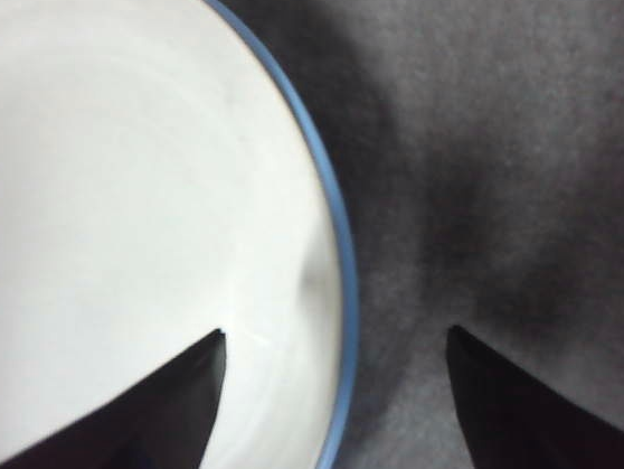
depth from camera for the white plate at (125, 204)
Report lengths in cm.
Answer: Maybe 16.6 cm.
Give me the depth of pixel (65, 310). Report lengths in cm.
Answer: Pixel (65, 310) sits about 17.8 cm away.
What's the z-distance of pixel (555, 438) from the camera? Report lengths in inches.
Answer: 2.9 in from the camera.
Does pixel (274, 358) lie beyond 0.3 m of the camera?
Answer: no
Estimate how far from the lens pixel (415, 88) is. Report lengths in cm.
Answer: Maybe 13.3 cm.
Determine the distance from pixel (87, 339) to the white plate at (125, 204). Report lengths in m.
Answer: The distance is about 0.049 m.
